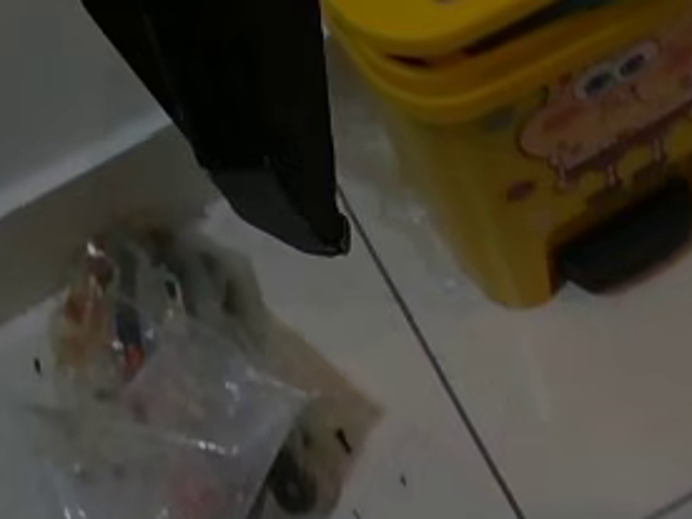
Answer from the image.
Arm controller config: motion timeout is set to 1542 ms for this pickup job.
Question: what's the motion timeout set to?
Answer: The motion timeout is 1542 ms.

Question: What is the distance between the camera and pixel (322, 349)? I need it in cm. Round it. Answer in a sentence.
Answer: The z-distance from the camera to pixel (322, 349) is 68 cm.

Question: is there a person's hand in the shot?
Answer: No, none visible.

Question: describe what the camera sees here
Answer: A dark gripper tip hangs over a pale tiled floor, with a yellow cartoon-decorated pedal bin on the right and a clear plastic bag of mixed items at lower left.

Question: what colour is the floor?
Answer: The floor is a pale white or light grey.

